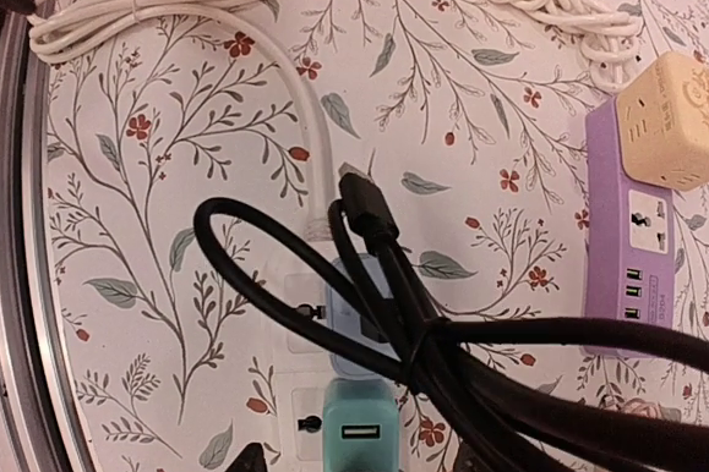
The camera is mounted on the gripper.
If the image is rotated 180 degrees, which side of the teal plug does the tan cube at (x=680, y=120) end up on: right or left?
left
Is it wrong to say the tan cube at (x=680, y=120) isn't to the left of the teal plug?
no
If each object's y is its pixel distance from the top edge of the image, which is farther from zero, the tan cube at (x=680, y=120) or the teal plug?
the teal plug
